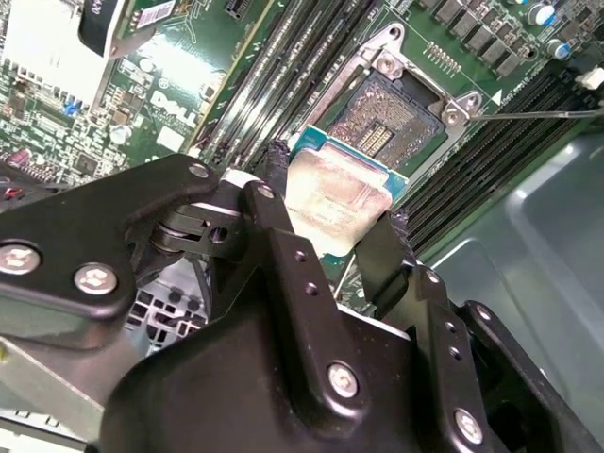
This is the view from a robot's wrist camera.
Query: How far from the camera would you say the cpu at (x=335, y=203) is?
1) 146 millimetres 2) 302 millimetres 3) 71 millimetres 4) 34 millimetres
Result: 1) 146 millimetres
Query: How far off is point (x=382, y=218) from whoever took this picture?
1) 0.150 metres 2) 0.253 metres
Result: 1) 0.150 metres
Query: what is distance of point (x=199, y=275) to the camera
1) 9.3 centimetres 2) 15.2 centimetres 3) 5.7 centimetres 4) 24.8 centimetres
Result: 4) 24.8 centimetres
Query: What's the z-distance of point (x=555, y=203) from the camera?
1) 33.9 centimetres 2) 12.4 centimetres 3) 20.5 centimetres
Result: 3) 20.5 centimetres
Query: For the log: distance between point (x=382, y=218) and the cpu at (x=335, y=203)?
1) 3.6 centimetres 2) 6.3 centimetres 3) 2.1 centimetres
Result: 3) 2.1 centimetres
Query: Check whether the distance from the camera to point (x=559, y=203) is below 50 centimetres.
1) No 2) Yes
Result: 2) Yes
